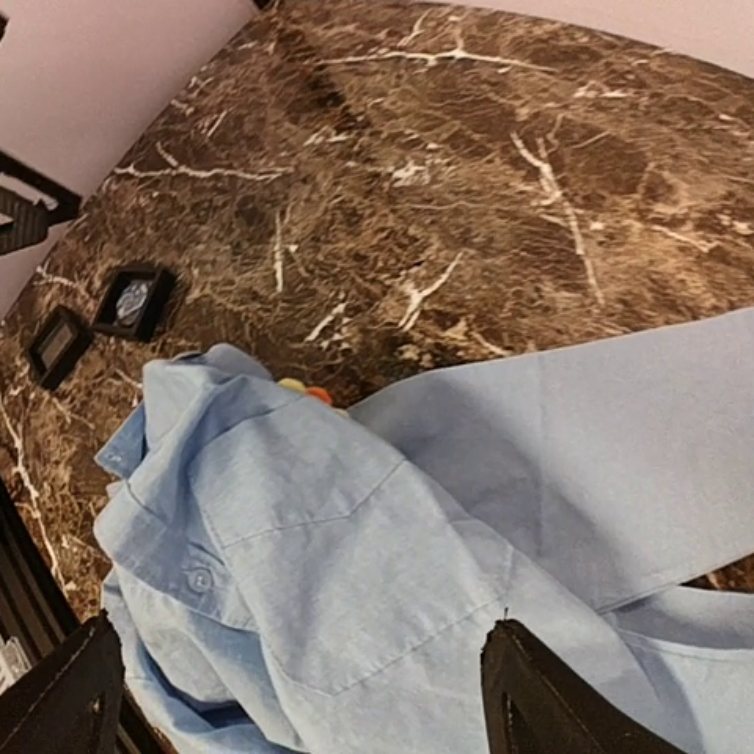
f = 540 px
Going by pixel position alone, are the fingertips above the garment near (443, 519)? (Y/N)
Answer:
N
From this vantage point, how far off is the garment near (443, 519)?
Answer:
22.2 centimeters
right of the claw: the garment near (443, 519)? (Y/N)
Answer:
Y
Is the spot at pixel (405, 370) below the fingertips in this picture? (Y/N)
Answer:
N
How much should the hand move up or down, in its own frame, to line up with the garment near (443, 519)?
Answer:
down 6.3 centimeters
